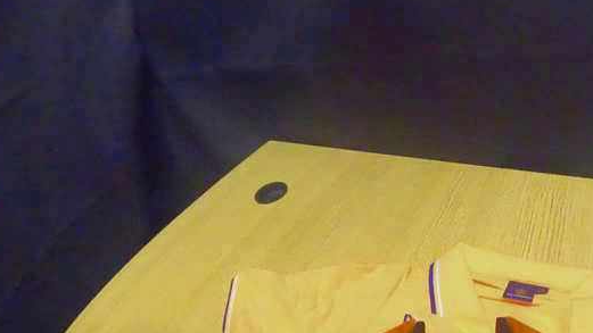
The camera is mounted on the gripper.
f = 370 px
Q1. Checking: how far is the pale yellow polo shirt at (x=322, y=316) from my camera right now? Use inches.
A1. ~12.9 inches

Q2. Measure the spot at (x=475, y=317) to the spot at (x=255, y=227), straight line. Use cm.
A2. ~31.9 centimeters

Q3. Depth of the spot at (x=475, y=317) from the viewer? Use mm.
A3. ~253 millimeters

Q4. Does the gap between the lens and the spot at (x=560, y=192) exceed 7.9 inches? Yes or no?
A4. Yes

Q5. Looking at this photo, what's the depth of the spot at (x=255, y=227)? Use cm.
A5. ~49.9 centimeters

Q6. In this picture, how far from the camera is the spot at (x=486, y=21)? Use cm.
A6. ~36.3 centimeters

